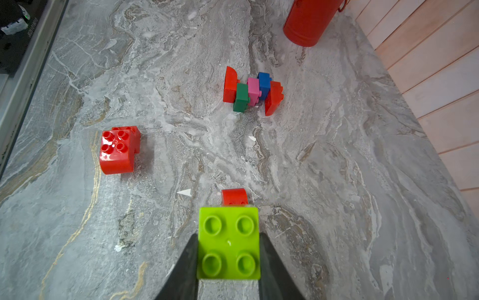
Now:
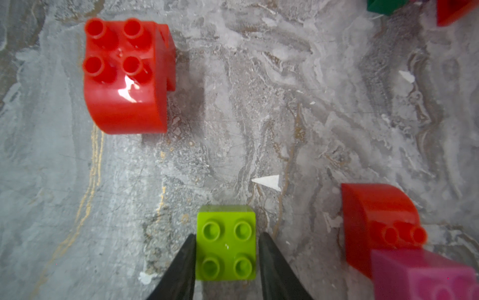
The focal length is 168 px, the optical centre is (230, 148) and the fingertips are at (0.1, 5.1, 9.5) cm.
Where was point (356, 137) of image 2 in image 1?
[229, 168]
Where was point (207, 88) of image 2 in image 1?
[155, 150]
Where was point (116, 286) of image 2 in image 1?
[101, 254]
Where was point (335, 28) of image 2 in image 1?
[218, 119]
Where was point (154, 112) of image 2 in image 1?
[128, 163]
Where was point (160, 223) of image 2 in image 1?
[127, 218]
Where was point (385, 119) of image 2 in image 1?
[242, 158]
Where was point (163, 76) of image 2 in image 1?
[133, 147]
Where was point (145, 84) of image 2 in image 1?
[124, 152]
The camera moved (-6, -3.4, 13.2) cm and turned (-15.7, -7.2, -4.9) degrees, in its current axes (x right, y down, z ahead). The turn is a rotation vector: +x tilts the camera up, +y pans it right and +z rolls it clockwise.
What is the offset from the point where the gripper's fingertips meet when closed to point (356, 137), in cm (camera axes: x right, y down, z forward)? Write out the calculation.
Same point in image 1: (229, 168)
Lens distortion: small
With the camera's turn undone = (229, 168) rotated by (15.7, 7.2, 4.9) degrees = (251, 122)
Parallax in x = 251 − 356 = -105 px
Pixels from centre = 251 − 230 = 21 px
Depth = (focal length × move right − pixels from centre × move ahead) / parallax = (168 × (-6) − 21 × 13.2) / (-105) = (-1008 − 277.2) / (-105) = -1285.2 / (-105) = 12.2 cm
Right of the camera = (x − centre x) × depth / focal length = (356 − 230) × 12.2 / 168 = 9.1 cm
Down from the camera = (y − centre y) × depth / focal length = (137 − 148) × 12.2 / 168 = -0.8 cm
From the fingertips = (right, down, depth) − fingertips = (9.1, -0.8, 12.2) − (0.1, 5.1, 9.5) = (9.0, -5.9, 2.7) cm
Between the fingers? no
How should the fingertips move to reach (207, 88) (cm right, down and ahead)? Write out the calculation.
Same point in image 1: (155, 150)
Lens distortion: small
With the camera's turn undone = (155, 150) rotated by (15.7, 7.2, 4.9) degrees = (179, 98)
Parallax in x = 179 − 207 = -28 px
Pixels from centre = 179 − 230 = -51 px
Depth = (focal length × move right − pixels from centre × move ahead) / parallax = (168 × (-6) − (-51) × 13.2) / (-28) = (-1008 − (-673.2)) / (-28) = -334.8 / (-28) = 12.0 cm
Right of the camera ≈ -1.6 cm
Down from the camera ≈ -3.9 cm
From the fingertips = (right, down, depth) − fingertips = (-1.6, -3.9, 12.0) − (0.1, 5.1, 9.5) = (-1.7, -9.0, 2.5) cm
Between the fingers? no
